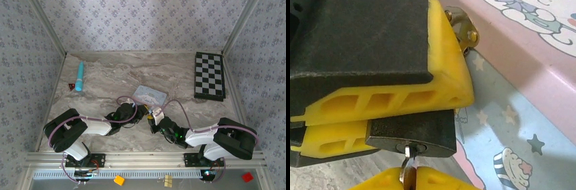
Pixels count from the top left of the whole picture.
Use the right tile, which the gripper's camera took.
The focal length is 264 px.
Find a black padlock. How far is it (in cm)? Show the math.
Pixel: (411, 133)
Edges: (365, 139), (455, 133)
Apparent size = √((455 − 365)² + (139 − 133)²) = 90 px
Real size ≈ 3.2 cm
Distance from the camera = focal length × real size ÷ apparent size = 264 × 3.2 ÷ 90 = 9.4 cm
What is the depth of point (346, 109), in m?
0.08
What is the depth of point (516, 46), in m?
0.09
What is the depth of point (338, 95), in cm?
7.3
